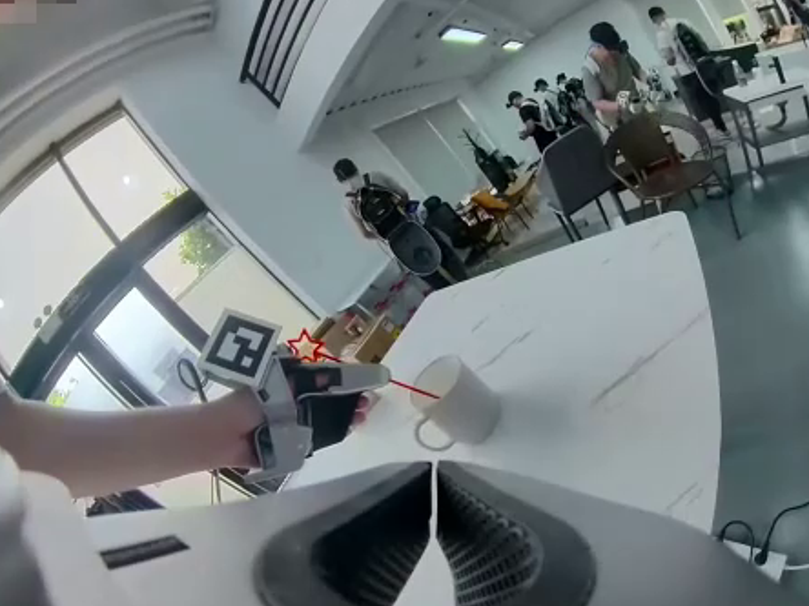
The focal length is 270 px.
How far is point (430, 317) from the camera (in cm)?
74.7
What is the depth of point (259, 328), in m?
0.232
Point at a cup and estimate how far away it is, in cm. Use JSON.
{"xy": [456, 403], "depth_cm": 30.2}
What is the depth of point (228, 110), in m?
2.112
